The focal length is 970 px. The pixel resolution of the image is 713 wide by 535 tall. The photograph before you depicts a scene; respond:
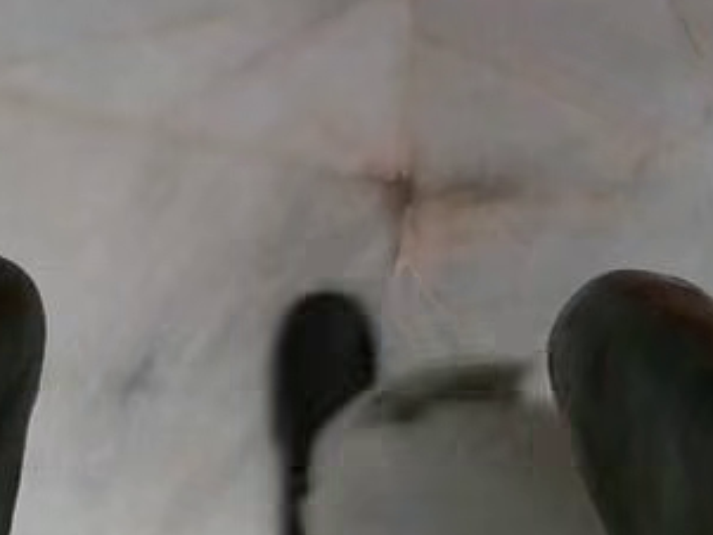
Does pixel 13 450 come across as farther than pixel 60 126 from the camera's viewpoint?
No

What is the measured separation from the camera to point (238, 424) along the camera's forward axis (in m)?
0.63

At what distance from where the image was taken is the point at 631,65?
65.7cm

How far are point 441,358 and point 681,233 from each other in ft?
0.59

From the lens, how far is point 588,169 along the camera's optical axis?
656mm

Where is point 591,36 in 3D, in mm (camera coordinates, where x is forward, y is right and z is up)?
(653, 153, 152)

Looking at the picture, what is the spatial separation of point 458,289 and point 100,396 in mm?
249

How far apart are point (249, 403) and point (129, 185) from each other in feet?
0.54

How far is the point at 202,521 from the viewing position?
63.1 cm

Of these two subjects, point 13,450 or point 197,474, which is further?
point 197,474

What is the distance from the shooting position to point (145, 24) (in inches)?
24.29

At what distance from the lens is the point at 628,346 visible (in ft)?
0.31

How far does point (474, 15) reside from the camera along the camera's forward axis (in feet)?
2.11

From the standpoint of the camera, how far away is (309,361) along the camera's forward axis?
0.63 meters

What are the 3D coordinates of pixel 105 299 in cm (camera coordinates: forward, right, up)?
(62.0, -16.7, -2.2)

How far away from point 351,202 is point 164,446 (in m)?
0.20

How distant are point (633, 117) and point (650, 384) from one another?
0.60 m

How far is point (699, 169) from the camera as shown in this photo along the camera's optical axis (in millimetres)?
665

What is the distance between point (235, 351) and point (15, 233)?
0.17 meters

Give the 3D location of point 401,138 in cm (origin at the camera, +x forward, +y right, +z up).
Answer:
(64.0, 2.8, 8.4)
